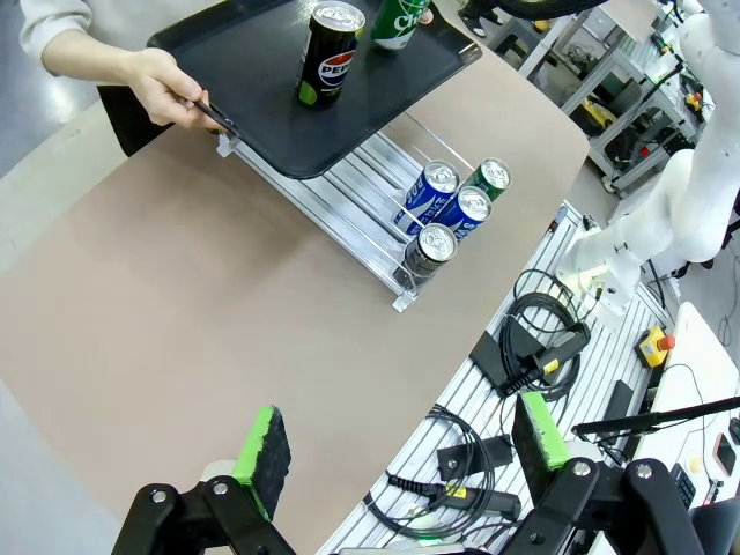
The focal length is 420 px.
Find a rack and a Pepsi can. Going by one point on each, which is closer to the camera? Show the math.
Rack: at (353, 201), depth ≈ 64.1 cm
Pepsi can: at (437, 182), depth ≈ 53.0 cm
Compare the depths: 53.0 < 64.1
Closer to the camera: Pepsi can
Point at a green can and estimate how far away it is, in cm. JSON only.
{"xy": [491, 176], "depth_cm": 56.0}
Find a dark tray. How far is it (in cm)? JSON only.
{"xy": [239, 46], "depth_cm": 46.1}
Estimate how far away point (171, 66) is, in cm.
38.7
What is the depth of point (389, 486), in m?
0.654
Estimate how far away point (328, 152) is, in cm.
44.7
